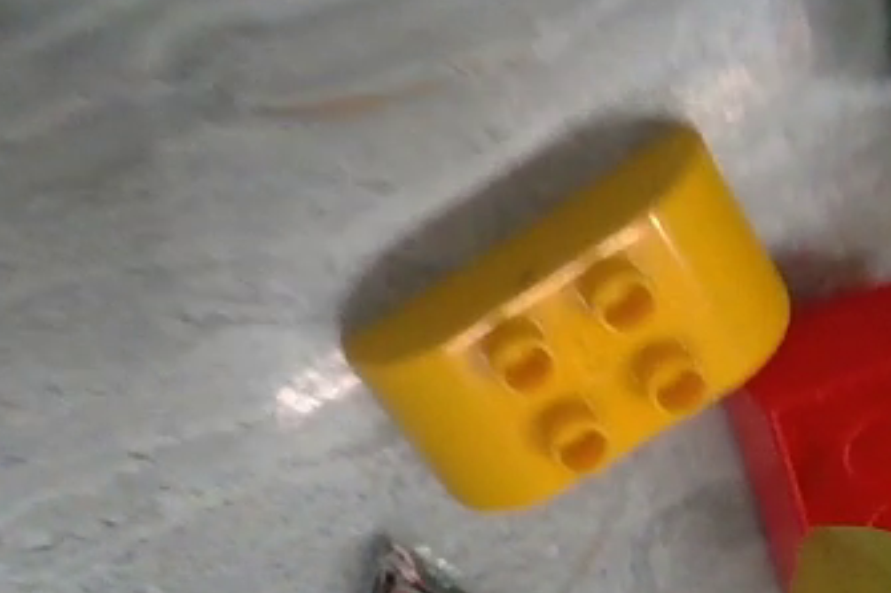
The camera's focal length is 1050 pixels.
If something struck the yellow brick @ [634, 304] on its left as seen in the photo, would the yellow brick @ [634, 304] move toward the edge or the middle of the frame?
The edge

Compared with panning right, does panning the camera left carry more or less chance of the yellow brick @ [634, 304] blocking the middle of the view?
Less

